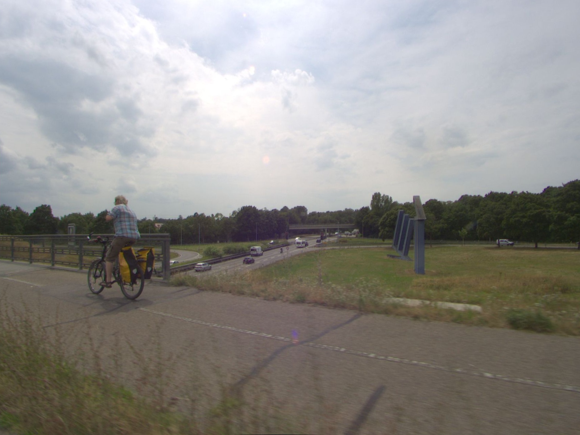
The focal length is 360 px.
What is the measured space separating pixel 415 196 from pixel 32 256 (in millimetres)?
70152

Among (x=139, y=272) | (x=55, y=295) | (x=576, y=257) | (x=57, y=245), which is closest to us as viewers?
(x=139, y=272)

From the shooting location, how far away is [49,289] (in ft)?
25.3

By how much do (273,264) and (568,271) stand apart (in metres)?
51.1

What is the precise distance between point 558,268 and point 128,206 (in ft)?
224

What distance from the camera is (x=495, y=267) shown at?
67.0m

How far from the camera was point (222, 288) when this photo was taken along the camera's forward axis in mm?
7245

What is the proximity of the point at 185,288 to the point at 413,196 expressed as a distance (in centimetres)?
7206

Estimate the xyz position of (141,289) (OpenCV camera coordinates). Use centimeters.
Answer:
(-266, 123, 622)

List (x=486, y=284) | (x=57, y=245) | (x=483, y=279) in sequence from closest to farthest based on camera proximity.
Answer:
(x=57, y=245) < (x=486, y=284) < (x=483, y=279)

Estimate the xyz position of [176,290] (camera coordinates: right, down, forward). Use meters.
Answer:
(-2.35, 1.46, 7.22)

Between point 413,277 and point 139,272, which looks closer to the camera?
point 139,272

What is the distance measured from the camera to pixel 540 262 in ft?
216

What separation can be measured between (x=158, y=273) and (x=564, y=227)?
97592 mm

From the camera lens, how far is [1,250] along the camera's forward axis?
15.7 meters

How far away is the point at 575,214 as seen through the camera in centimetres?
8187

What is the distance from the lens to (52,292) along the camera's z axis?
7.35 metres

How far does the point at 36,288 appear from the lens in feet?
25.5

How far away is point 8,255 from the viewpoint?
15027mm

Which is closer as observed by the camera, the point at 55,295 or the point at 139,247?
the point at 139,247

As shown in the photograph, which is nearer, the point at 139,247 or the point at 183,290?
the point at 139,247

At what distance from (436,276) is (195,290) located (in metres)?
61.6

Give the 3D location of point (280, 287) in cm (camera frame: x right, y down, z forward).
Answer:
(-23, 151, 793)
